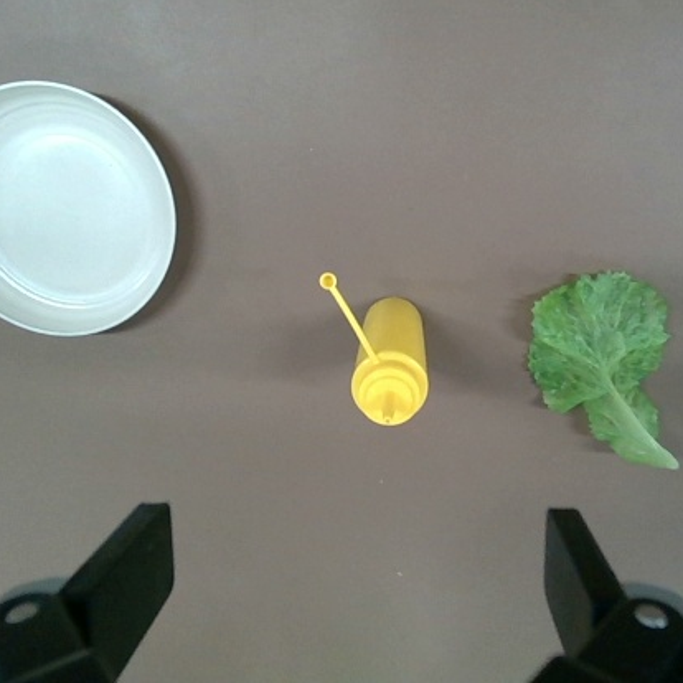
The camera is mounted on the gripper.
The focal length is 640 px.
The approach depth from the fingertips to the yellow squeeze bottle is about 218 mm.
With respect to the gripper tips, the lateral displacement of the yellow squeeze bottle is 3 mm right.
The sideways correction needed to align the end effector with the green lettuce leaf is 166 mm right.
